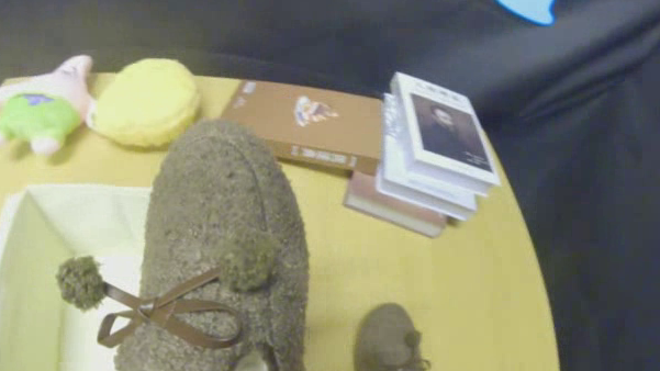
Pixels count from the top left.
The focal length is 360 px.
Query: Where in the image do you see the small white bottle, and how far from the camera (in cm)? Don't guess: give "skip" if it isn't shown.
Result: skip
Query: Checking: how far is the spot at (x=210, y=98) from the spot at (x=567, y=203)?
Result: 106.2 cm
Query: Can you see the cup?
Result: nope
